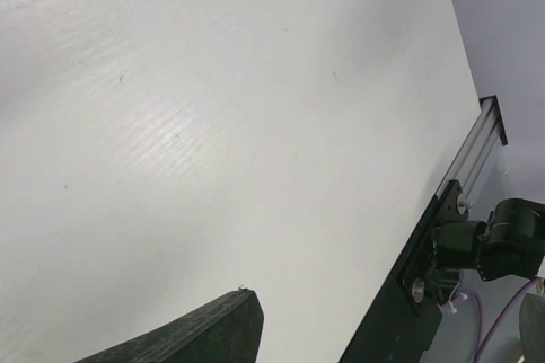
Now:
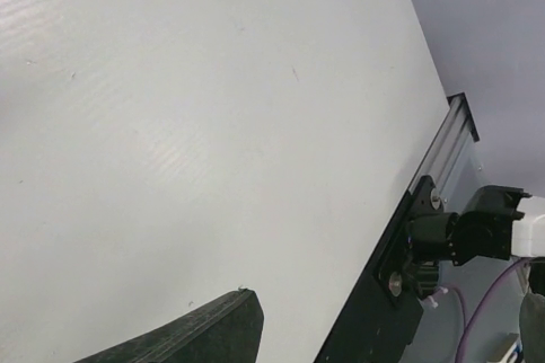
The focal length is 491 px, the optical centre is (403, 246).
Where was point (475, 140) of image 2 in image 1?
[503, 143]
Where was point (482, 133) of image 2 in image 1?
[510, 137]
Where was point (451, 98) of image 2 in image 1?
[483, 100]
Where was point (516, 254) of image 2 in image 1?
[542, 276]
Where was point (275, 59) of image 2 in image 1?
[316, 60]
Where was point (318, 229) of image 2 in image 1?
[347, 234]
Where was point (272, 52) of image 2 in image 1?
[314, 53]
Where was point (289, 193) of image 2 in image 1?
[322, 198]
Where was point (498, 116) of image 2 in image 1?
[528, 121]
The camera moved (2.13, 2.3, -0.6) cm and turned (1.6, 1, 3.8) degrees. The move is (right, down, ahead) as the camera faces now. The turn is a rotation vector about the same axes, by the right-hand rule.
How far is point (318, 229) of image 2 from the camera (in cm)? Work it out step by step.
In image 1: (347, 234)
Lens distortion: small
Without the rotation = (347, 234) rotated by (-1.6, -1, -3.8) degrees = (338, 252)
Shift in y = 252 - 229 = 23 px
Pixels from centre = 252 - 246 = 6 px
Depth = (focal length * move down - pixels from centre * move ahead) / shift = (491 * 2.3 - 6 * (-0.6)) / 23 = (1129.3 - (-3.6)) / 23 = 1132.9 / 23 = 49.3 cm
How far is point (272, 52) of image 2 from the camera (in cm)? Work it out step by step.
In image 1: (314, 53)
Lens distortion: small
Without the rotation = (314, 53) rotated by (-1.6, -1, -3.8) degrees = (294, 75)
Shift in y = 75 - 52 = 23 px
Pixels from centre = 75 - 246 = -171 px
Depth = (focal length * move down - pixels from centre * move ahead) / shift = (491 * 2.3 - (-171) * (-0.6)) / 23 = (1129.3 - 102.6) / 23 = 1026.7 / 23 = 44.6 cm
